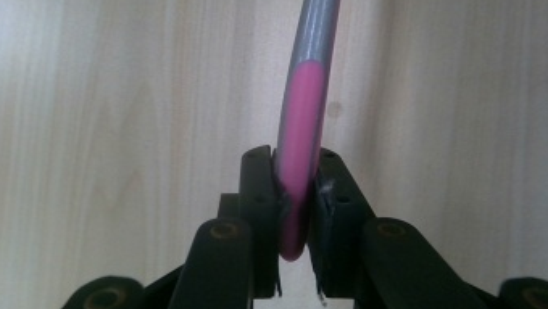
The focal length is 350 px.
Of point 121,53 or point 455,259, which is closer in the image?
point 455,259

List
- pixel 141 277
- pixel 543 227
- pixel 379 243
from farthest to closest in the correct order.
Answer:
pixel 141 277
pixel 543 227
pixel 379 243

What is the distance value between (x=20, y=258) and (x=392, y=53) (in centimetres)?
21.0

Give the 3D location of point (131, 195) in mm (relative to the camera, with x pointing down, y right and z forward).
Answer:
(20, -68, 163)

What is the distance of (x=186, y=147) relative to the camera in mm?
157

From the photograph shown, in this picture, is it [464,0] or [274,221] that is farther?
[464,0]

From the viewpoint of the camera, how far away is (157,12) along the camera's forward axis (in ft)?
0.52

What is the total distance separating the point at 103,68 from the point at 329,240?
5.72 inches

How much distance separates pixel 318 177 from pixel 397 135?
0.06 meters

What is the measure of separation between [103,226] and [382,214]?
129 mm

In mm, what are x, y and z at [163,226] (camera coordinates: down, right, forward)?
(33, -51, 160)

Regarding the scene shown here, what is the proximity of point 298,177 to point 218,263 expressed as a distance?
3.0 centimetres

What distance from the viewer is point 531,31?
125 millimetres

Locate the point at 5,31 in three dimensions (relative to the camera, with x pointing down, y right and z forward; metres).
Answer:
(-0.067, -0.147, 0.181)

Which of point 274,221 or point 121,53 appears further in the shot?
point 121,53

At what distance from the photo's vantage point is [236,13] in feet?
0.49

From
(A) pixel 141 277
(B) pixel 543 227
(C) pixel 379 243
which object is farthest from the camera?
(A) pixel 141 277

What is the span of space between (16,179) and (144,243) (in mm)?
84

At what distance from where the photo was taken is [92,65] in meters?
0.17

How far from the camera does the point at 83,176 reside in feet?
0.56

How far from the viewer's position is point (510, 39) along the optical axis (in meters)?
0.13

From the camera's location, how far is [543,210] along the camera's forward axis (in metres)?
0.12

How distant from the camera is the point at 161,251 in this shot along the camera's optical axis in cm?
16.0
